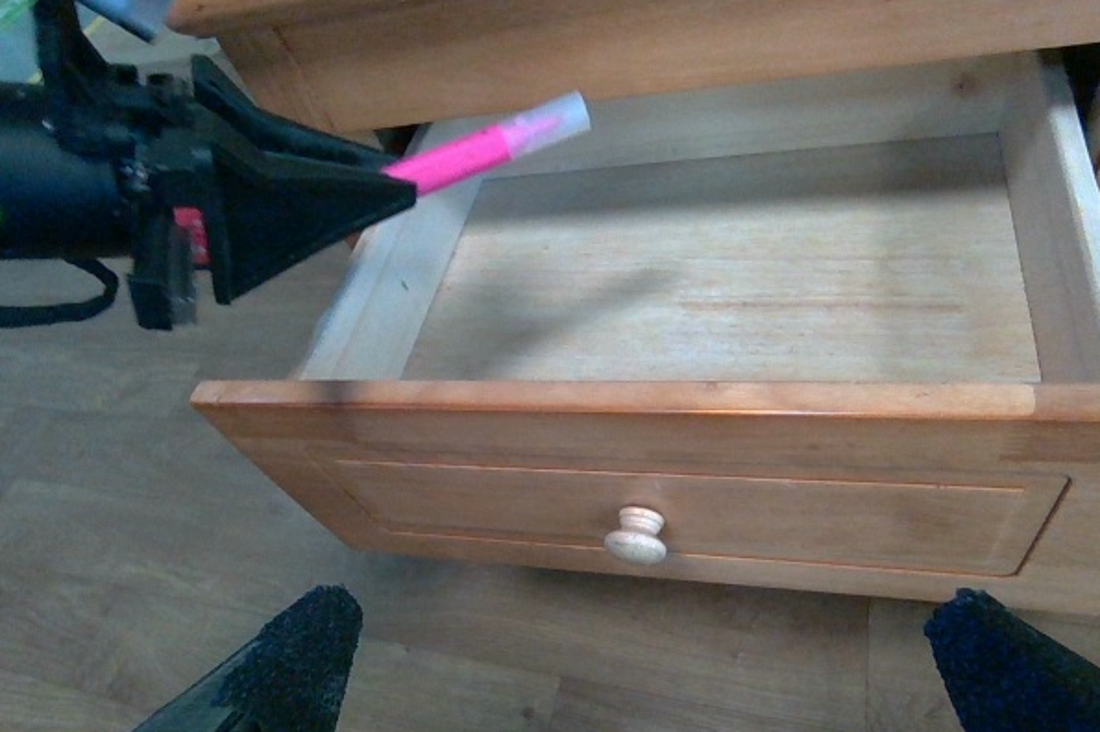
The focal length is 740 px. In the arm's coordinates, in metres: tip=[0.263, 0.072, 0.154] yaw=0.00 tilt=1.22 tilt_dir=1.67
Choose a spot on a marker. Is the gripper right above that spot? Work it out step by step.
Marker: at (485, 145)
Going straight down, the gripper lands: below the image
Gap right in the image ≈ -0.056 m
Gap up in the image ≈ 0.227 m
Image right, in the arm's axes = (cos(yaw), sin(yaw)) = (cos(0.00), sin(0.00)) = (1.000, 0.000)
Image up, in the arm's axes = (-sin(yaw), cos(yaw)) = (0.000, 1.000)
Move = gap right × image right + gap up × image up = -0.056 × (1.000, 0.000) + 0.227 × (0.000, 1.000) = (-0.056, 0.227) m
Goal = tip + move = (0.263, 0.072) + (-0.056, 0.227) = (0.207, 0.299) m
Length of the move = √((-0.056)² + 0.227²) = 0.234 m
Lined up (within 0.02 m)? 0.234 ≥ 0.02, so no
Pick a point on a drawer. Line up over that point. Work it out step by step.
Drawer: at (790, 524)
Going straight down, the gripper lands: below the image
Gap right in the image ≈ 0.036 m
Gap up in the image ≈ 0.114 m
Image right, in the arm's axes = (cos(yaw), sin(yaw)) = (cos(0.00), sin(0.00)) = (1.000, 0.000)
Image up, in the arm's axes = (-sin(yaw), cos(yaw)) = (0.000, 1.000)
Move = gap right × image right + gap up × image up = 0.036 × (1.000, 0.000) + 0.114 × (0.000, 1.000) = (0.036, 0.114) m
Goal = tip + move = (0.263, 0.072) + (0.036, 0.114) = (0.299, 0.186) m
Length of the move = √(0.036² + 0.114²) = 0.120 m
Lined up already (within 0.02 m)? 0.120 ≥ 0.02, so no
